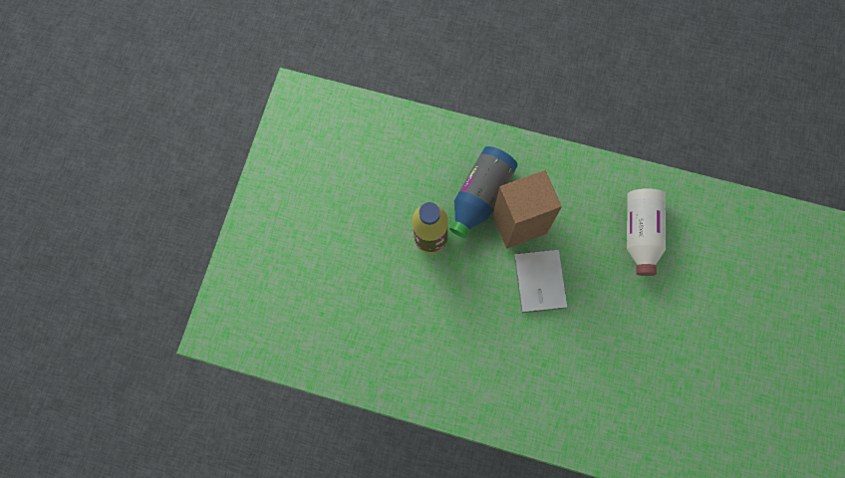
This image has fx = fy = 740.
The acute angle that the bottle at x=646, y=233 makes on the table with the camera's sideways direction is 86°.
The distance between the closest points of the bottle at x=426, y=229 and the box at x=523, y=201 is 8.0 cm.
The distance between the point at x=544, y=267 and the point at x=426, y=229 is 21.7 cm.
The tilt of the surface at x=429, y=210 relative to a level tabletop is 0°.
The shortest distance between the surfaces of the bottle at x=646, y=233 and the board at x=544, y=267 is 10.5 cm.
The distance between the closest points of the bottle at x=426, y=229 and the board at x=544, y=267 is 11.0 cm.
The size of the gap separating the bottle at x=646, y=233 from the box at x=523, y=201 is 12.2 cm.
